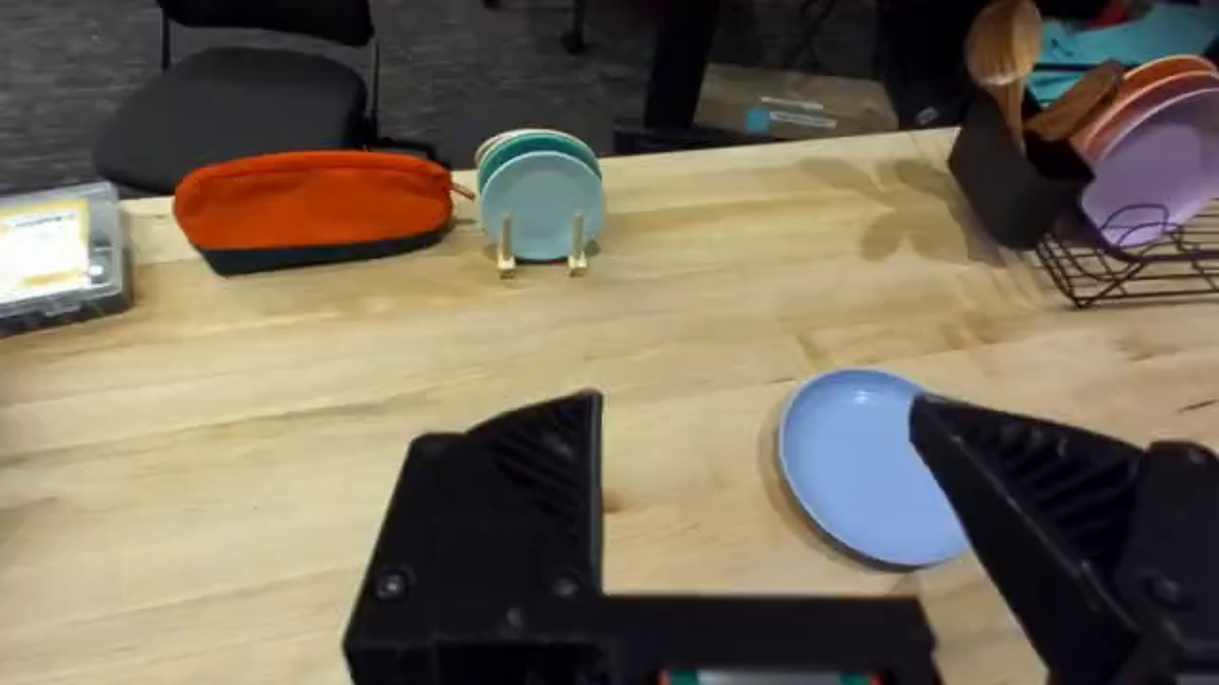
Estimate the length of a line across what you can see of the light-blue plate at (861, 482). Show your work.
Physical size ~ 16.9 cm
Edge pixels: (833, 371), (892, 564)
Apparent size = sqrt((892 - 833)**2 + (564 - 371)**2) = 202 px
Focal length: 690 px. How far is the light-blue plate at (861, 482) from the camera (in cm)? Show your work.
Distance = focal length * physical size / apparent size = 690 * 16.9 / 202 = 57.7 cm
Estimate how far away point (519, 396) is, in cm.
59.9
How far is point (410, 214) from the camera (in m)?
0.65
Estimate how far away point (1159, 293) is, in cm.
74.7
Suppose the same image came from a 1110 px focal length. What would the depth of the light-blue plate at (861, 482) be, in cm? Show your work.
Distance = focal length * physical size / apparent size = 1110 * 16.9 / 202 = 92.9 cm
